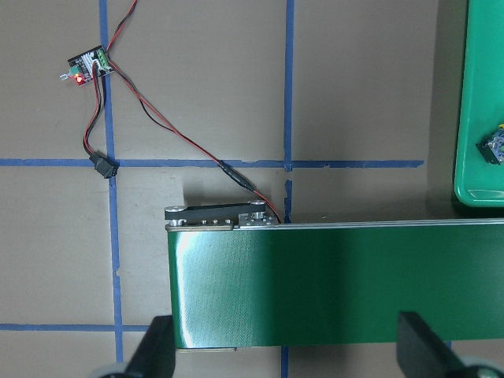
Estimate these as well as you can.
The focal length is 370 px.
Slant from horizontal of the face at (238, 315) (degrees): 2
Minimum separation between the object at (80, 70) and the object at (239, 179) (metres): 0.182
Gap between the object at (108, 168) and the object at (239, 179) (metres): 0.134
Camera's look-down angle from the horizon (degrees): 82
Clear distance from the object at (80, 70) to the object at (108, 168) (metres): 0.087
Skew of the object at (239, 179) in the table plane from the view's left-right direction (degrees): 38
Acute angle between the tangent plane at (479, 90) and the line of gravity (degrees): 88
